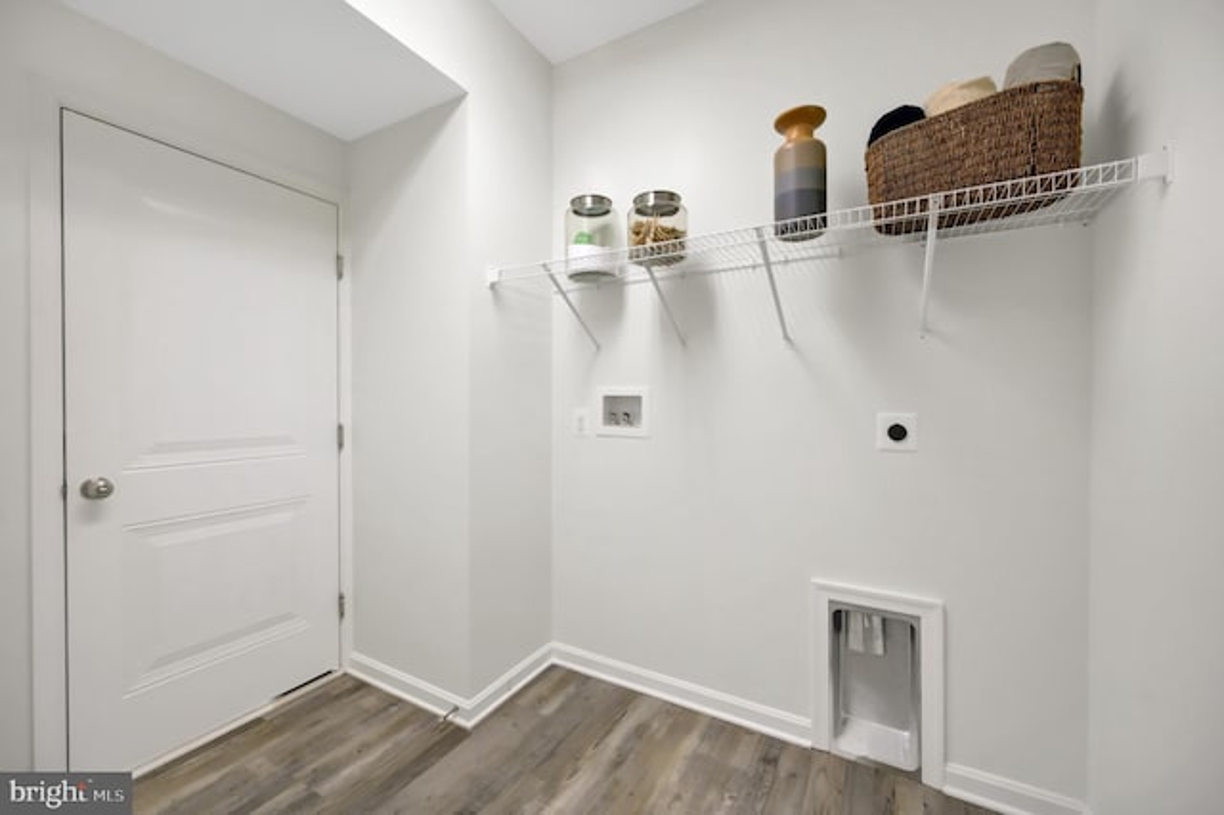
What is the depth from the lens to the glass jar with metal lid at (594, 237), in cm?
184.1
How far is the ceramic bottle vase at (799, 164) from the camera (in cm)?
139.7
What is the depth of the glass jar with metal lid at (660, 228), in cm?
167.6
